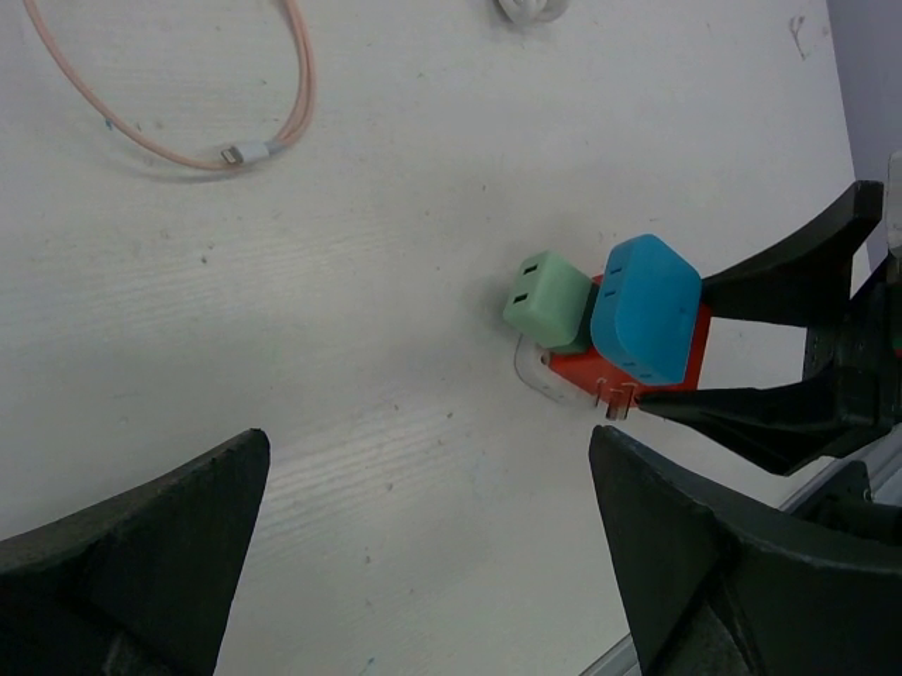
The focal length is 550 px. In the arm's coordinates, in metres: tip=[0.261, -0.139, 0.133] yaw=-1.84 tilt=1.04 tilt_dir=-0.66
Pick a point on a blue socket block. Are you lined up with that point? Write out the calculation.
Blue socket block: at (650, 295)
Going straight down, the gripper lands at: (291, 413)
Error right in the picture ~ 0.138 m
Error up in the picture ~ 0.056 m
Picture right, in the arm's axes = (cos(yaw), sin(yaw)) = (cos(-1.84), sin(-1.84)) = (-0.266, -0.964)
Picture up, in the arm's axes = (-sin(yaw), cos(yaw)) = (0.964, -0.266)
Move = error right * picture right + error up * picture up = 0.138 * (-0.266, -0.964) + 0.056 * (0.964, -0.266) = (0.017, -0.148) m
Goal = tip + move = (0.261, -0.139) + (0.017, -0.148) = (0.278, -0.287) m
Distance to move = sqrt(0.017**2 + (-0.148)**2) = 0.149 m
Lined up (within 0.02 m)? 0.149 >= 0.02, so no
